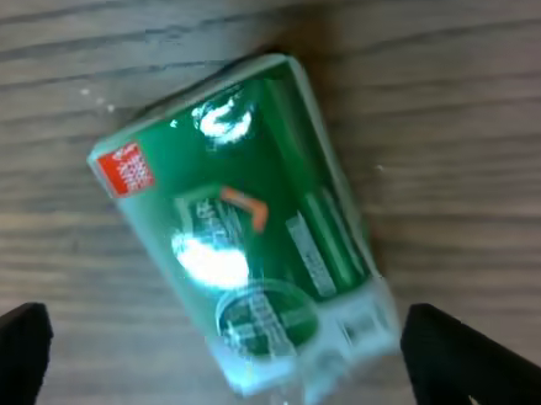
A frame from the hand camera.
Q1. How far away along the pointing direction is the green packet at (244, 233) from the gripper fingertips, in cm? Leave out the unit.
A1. 1.1

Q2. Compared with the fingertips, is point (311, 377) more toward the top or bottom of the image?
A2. bottom

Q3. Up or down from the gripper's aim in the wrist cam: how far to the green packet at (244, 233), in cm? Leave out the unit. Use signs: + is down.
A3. -2.0

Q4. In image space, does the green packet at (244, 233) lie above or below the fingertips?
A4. above

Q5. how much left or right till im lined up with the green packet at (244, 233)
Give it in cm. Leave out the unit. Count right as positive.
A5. +0.6

